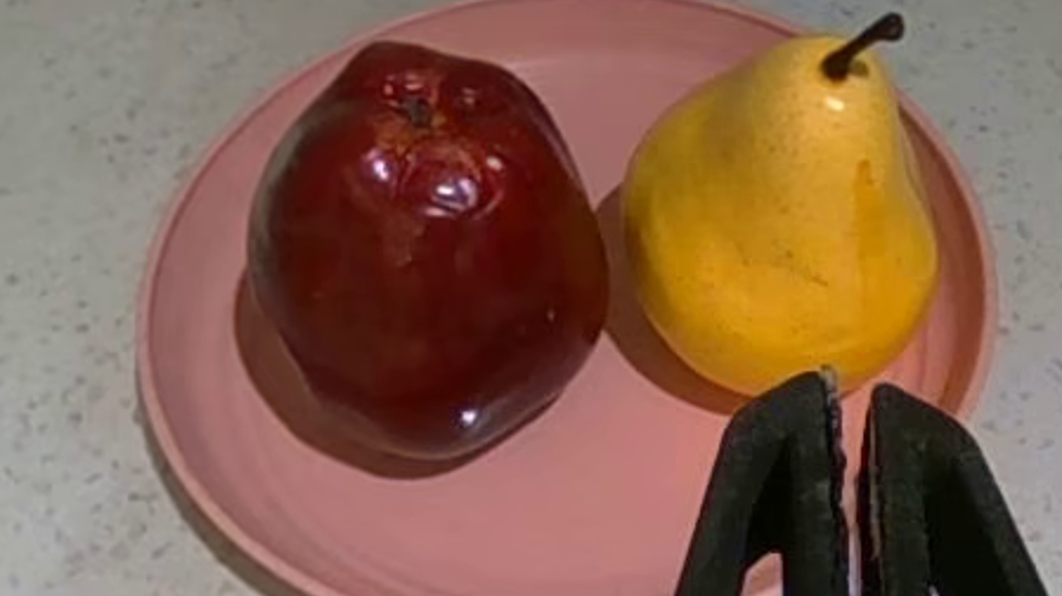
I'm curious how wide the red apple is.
0.068 m
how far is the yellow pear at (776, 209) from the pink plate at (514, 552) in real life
0.094 m
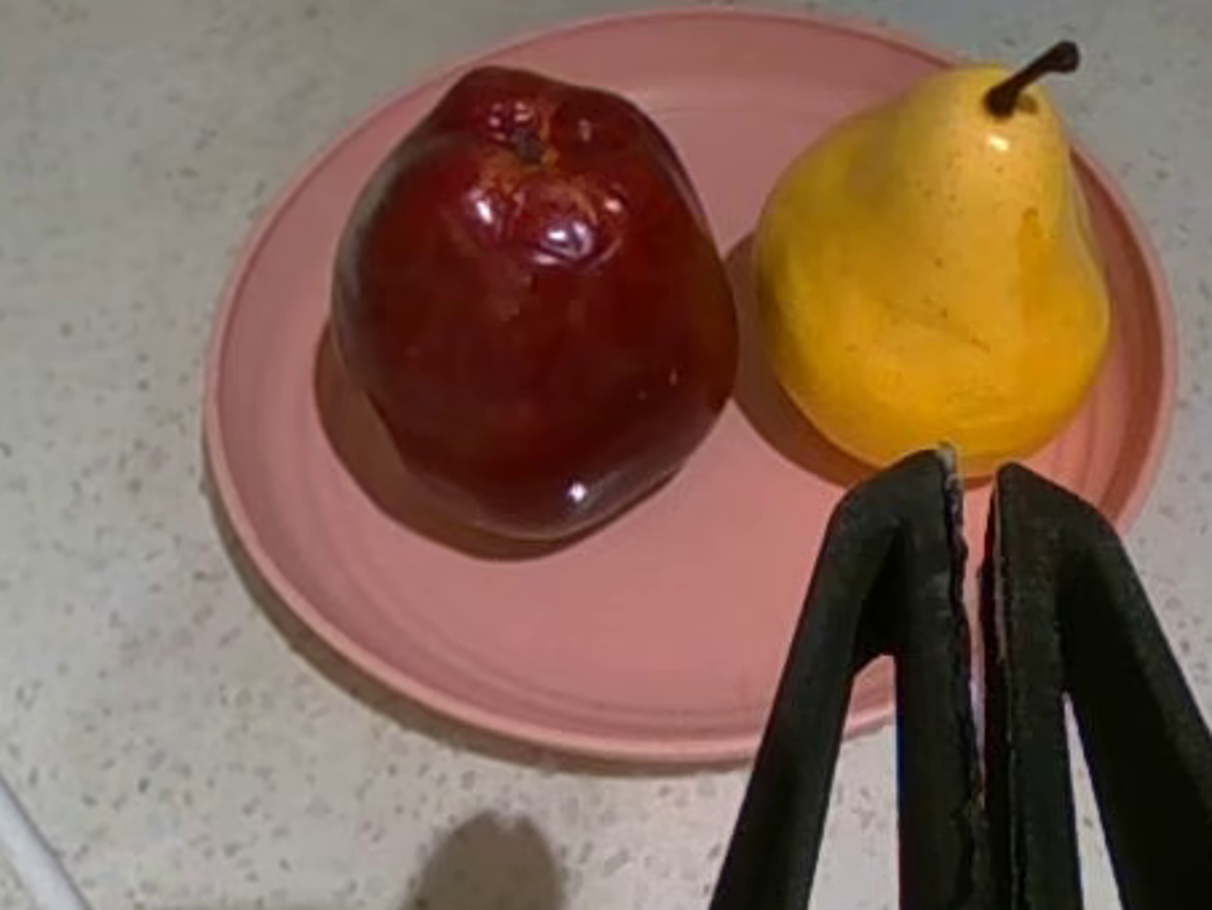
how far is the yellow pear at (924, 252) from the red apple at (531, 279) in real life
0.071 m
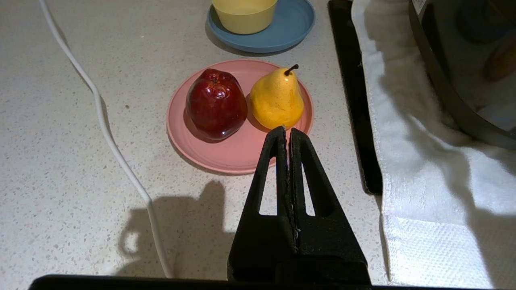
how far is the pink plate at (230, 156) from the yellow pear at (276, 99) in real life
0.094 m
